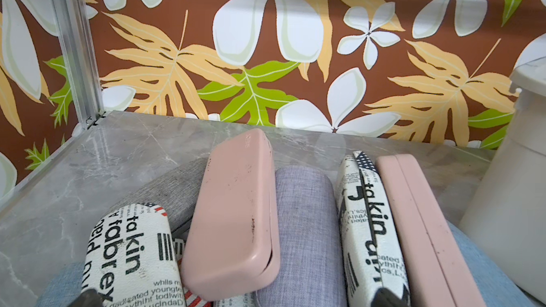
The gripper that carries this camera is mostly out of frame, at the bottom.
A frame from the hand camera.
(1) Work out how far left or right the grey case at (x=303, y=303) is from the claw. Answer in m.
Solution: right 0.044 m
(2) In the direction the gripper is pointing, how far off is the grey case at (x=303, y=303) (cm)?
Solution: approx. 5.3 cm
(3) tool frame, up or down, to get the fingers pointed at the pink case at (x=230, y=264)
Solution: down
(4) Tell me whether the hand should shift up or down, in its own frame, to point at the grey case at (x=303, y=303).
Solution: down
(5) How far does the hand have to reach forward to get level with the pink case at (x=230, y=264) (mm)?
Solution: approx. 65 mm
